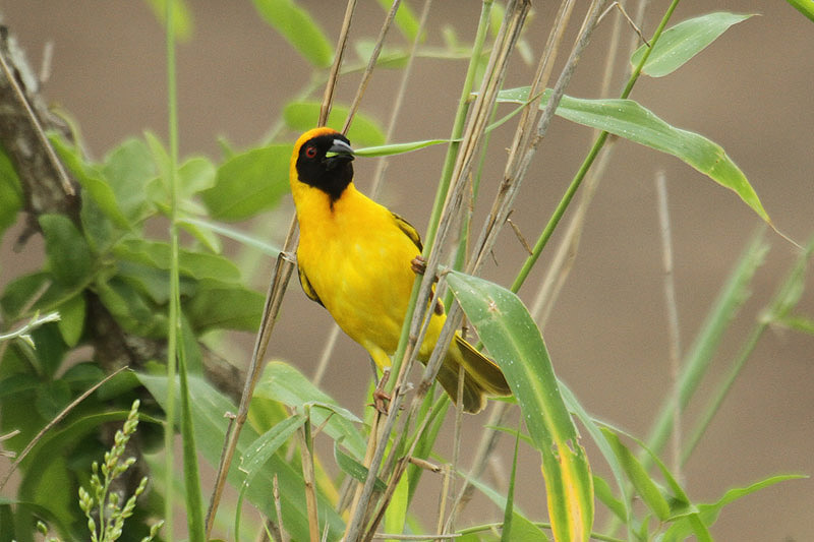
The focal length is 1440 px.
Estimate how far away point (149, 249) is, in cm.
63.9
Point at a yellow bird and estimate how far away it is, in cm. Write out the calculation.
Position in the image: (368, 264)
Endpoints: (293, 153), (470, 411)
Span in the image = √((470 − 293)² + (411 − 153)²) = 313 px
Physical span ≈ 13.9 cm
Depth = focal length × physical span ÷ span in the image = 1440 × 13.9 ÷ 313 = 63.9 cm
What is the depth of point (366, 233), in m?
0.642
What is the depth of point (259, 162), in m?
0.656
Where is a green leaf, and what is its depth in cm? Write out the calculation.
Position in the image: (652, 138)
Endpoints: (502, 92), (770, 222)
Span in the image = √((770 − 502)² + (222 − 92)²) = 298 px
Physical span ≈ 10.8 cm
Depth = focal length × physical span ÷ span in the image = 1440 × 10.8 ÷ 298 = 52.2 cm
